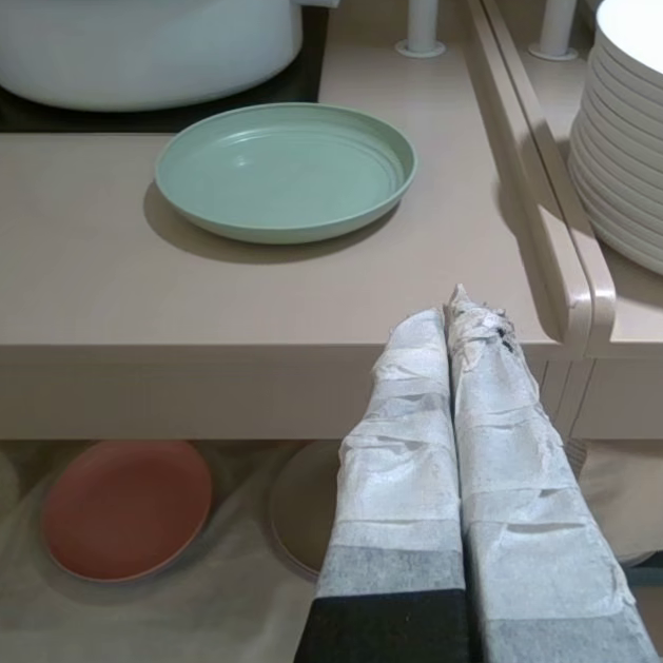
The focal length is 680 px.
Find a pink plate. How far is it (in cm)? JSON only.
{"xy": [128, 510], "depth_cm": 79.0}
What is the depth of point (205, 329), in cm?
40.9
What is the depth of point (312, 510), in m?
0.77
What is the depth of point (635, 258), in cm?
44.5
